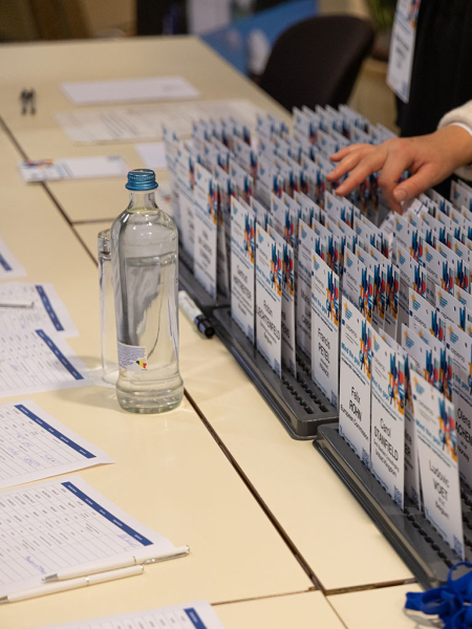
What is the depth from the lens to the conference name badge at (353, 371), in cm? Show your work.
Edge pixels: (343, 298), (367, 465)
Physical size across the line of sight ≈ 16.7 cm
Size in pixels = √((367 − 343)² + (465 − 298)²) = 169 px
Focal length ≈ 2170 px
Depth = focal length × physical size / size in pixels = 2170 × 16.7 / 169 = 214.4 cm
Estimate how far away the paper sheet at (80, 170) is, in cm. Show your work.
Edge pixels: (21, 171), (126, 165)
Physical size across the line of sight ≈ 15.1 cm
Size in pixels = √((126 − 21)² + (171 − 165)²) = 105 px
Depth = focal length × physical size / size in pixels = 2170 × 15.1 / 105 = 312.1 cm
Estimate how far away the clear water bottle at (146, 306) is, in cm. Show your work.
Edge pixels: (142, 168), (149, 414)
Physical size across the line of sight ≈ 25.5 cm
Size in pixels = √((149 − 142)² + (414 − 168)²) = 246 px
Depth = focal length × physical size / size in pixels = 2170 × 25.5 / 246 = 224.9 cm
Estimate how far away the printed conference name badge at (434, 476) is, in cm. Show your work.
Edge pixels: (413, 371), (463, 558)
Physical size across the line of sight ≈ 18.0 cm
Size in pixels = √((463 − 413)² + (558 − 371)²) = 194 px
Depth = focal length × physical size / size in pixels = 2170 × 18.0 / 194 = 201.3 cm
